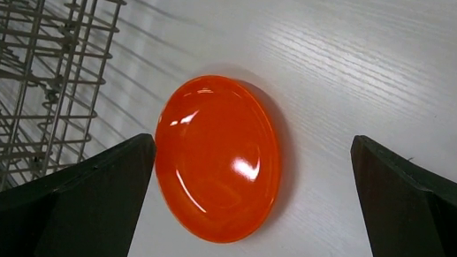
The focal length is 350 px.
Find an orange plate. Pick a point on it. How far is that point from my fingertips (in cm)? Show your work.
Where the fingertips would meet: at (251, 142), depth ≈ 14.9 cm
Orange plate: at (218, 154), depth ≈ 32.3 cm
Forward = object depth - fingertip depth = 32.3 - 14.9 = 17.4 cm
Right of the fingertips ≈ -3.7 cm
Down from the fingertips ≈ 3.3 cm
Total distance = √(forward² + right² + down²) = √(17.4² + (-3.7)² + 3.3²) = 18.1 cm
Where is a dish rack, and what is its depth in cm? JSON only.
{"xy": [46, 27], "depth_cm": 52.3}
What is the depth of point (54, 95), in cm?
44.1
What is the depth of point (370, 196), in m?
0.123
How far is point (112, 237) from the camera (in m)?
0.111
